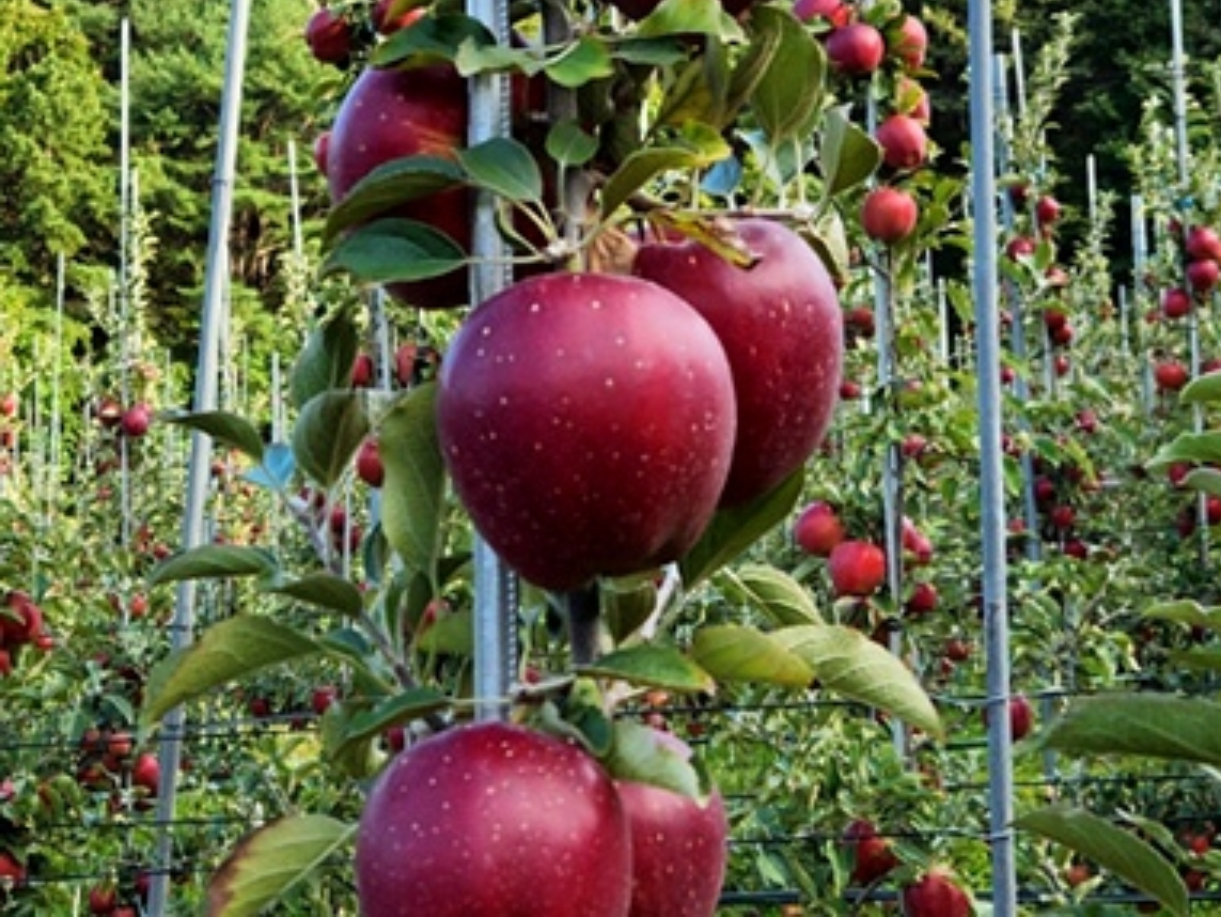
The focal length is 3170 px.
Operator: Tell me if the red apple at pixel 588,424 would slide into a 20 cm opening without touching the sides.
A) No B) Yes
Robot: B
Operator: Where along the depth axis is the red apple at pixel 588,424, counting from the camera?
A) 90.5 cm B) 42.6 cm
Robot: A
